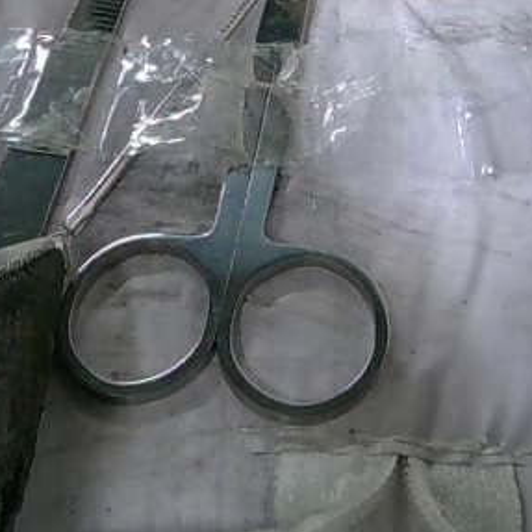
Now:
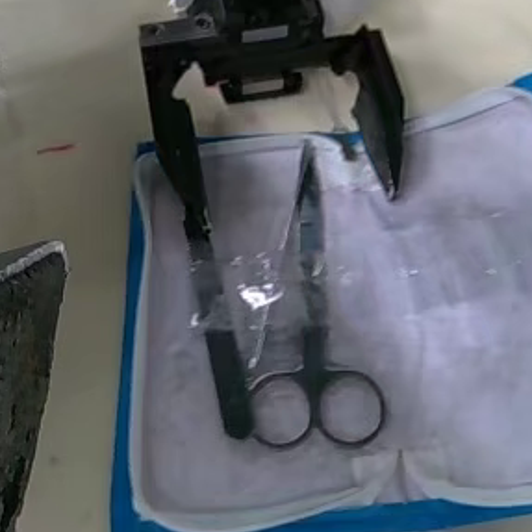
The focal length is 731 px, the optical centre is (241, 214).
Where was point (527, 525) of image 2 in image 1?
out of view
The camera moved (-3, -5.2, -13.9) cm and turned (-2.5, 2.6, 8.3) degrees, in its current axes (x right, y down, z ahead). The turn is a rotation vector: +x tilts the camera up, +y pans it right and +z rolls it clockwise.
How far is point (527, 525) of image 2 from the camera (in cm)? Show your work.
In image 1: out of view, so can't triangulate
Depth by eye ~ 21.5 cm
